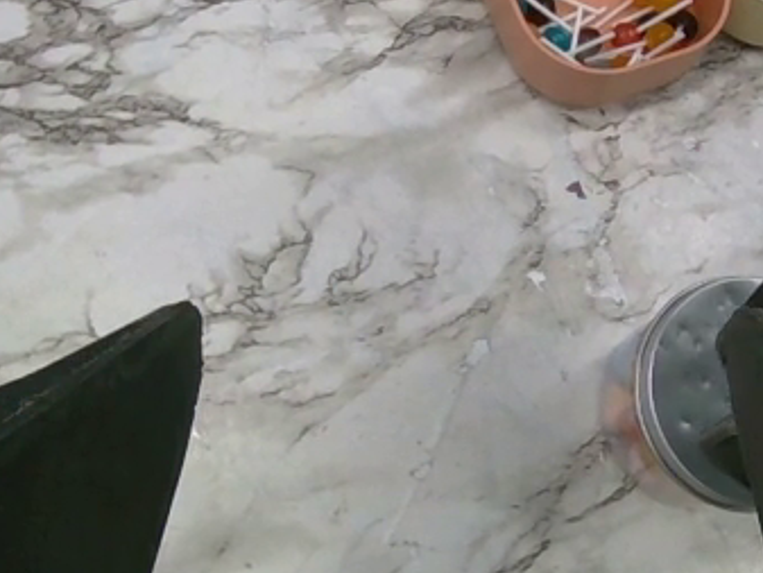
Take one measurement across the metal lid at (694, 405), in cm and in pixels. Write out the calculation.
Actual size ≈ 7.3 cm
Edge pixels: (691, 491), (699, 285)
Size in the image = √((699 - 691)² + (491 - 285)²) = 206 px
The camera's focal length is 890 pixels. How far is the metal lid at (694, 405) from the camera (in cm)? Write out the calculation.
Depth = focal length · actual size / size in the image = 890 · 7.3 / 206 = 31.5 cm
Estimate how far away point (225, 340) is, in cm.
36.4
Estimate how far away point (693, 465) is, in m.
0.307
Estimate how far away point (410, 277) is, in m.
0.383
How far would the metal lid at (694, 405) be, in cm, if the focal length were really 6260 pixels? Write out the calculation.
Depth = focal length · actual size / size in the image = 6260 · 7.3 / 206 = 221.8 cm
